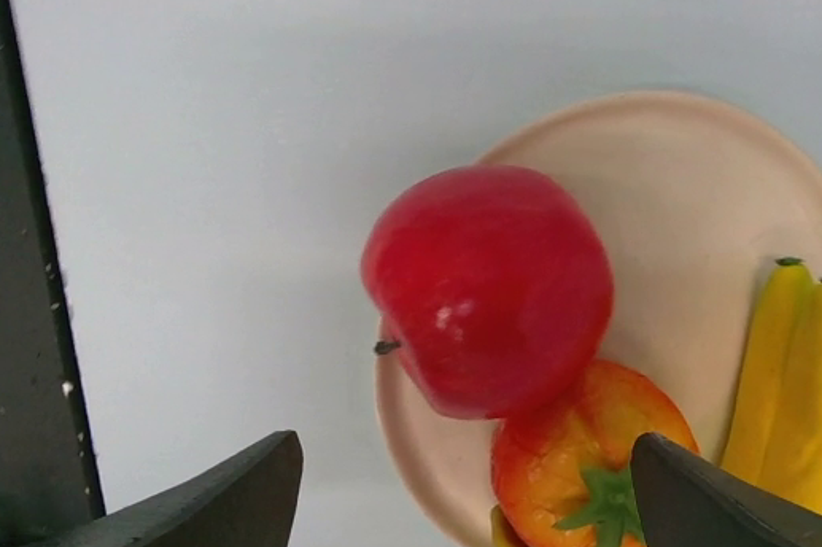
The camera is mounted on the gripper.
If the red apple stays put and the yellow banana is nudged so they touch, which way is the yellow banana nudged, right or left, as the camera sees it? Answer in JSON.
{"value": "left"}
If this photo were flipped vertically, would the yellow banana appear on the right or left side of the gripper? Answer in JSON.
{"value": "right"}
